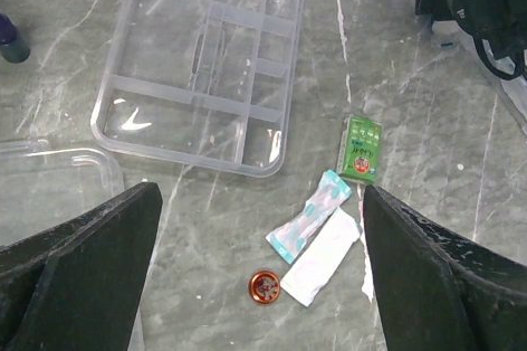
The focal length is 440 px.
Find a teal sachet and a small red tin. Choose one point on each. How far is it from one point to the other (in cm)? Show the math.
Teal sachet: pixel (309, 215), depth ≈ 38.0 cm
Small red tin: pixel (265, 286), depth ≈ 35.7 cm
Difference in the image plane ≈ 6.7 cm
Depth difference = 38.0 − 35.7 = 2.3 cm
Distance = √(difference in the image plane² + depth difference²) = √(6.7² + 2.3²) = 7.1 cm
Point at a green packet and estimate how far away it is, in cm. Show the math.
Pixel: (364, 148)
Edge pixels: (355, 181), (365, 118)
Apparent size = √((365 − 355)² + (181 − 118)²) = 64 px
Real size ≈ 6.0 cm
Distance from the camera = focal length × real size ÷ apparent size = 440 × 6.0 ÷ 64 = 41.2 cm
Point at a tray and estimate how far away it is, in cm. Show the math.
Pixel: (201, 83)
Edge pixels: (112, 37), (294, 73)
Apparent size = √((294 − 112)² + (73 − 37)²) = 186 px
Real size ≈ 16.4 cm
Distance from the camera = focal length × real size ÷ apparent size = 440 × 16.4 ÷ 186 = 38.8 cm
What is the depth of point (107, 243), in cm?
10.6
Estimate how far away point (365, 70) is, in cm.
44.5
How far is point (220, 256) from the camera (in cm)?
35.9
